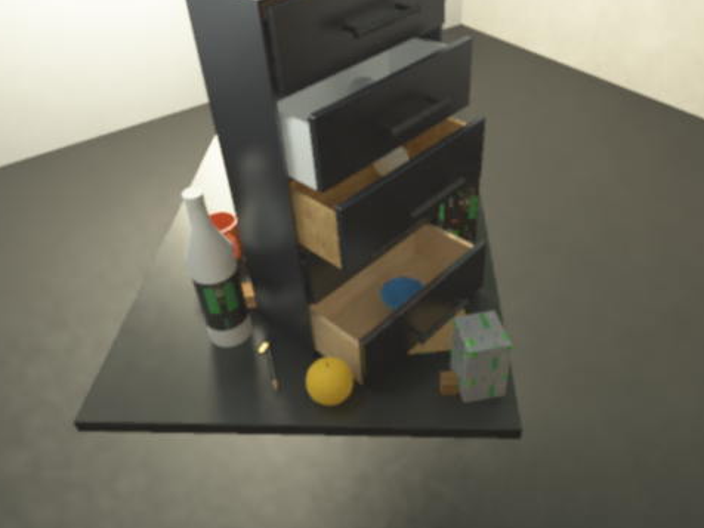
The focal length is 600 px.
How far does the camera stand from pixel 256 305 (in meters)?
1.098

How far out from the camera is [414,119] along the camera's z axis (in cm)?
77.5

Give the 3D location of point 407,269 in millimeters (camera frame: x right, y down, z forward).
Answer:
(107, 11, 1166)

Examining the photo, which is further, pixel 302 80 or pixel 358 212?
pixel 358 212

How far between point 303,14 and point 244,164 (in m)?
0.248

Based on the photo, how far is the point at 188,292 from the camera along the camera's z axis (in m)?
1.177

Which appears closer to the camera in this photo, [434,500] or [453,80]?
[453,80]

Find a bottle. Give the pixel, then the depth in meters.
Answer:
(215, 275), 0.956 meters

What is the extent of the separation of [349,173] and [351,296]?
36.8cm

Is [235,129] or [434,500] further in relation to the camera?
[434,500]

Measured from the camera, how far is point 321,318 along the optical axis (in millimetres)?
965

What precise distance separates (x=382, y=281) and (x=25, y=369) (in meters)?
1.729

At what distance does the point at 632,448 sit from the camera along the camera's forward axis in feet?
6.089

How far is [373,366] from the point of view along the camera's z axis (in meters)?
0.944

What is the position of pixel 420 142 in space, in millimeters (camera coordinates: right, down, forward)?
(118, -209, 1023)

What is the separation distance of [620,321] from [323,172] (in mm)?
1848

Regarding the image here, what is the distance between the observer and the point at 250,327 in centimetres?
108.2

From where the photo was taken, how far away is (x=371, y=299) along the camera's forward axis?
1112mm
